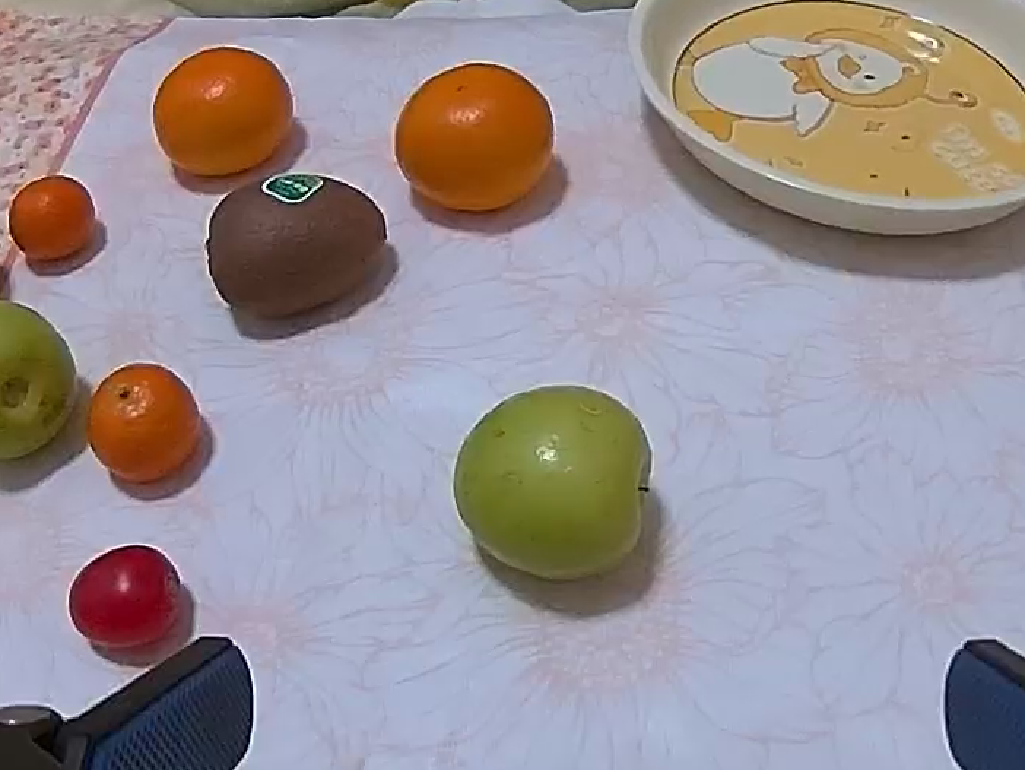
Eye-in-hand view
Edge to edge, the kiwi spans 6.3 cm.
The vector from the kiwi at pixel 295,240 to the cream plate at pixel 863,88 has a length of 25.3 cm.
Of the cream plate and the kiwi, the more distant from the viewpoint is the cream plate.
